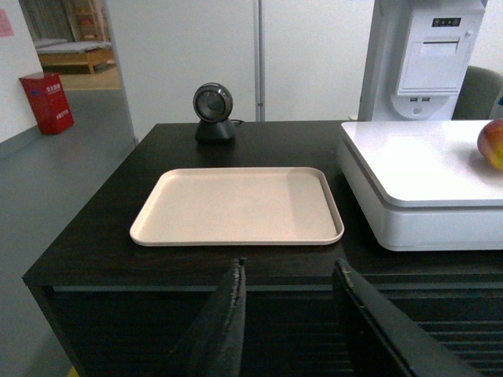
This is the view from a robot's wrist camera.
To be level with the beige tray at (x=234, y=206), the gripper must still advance 35.8 cm.
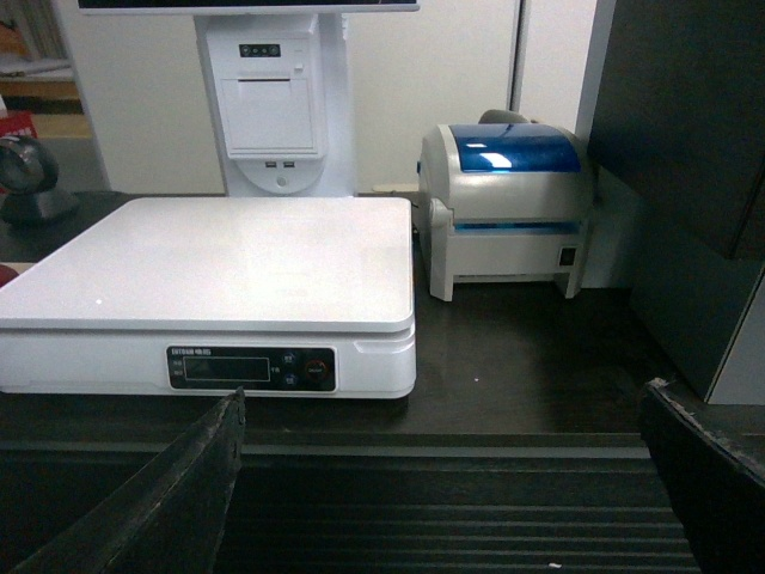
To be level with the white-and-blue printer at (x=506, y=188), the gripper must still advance 40.7 cm.
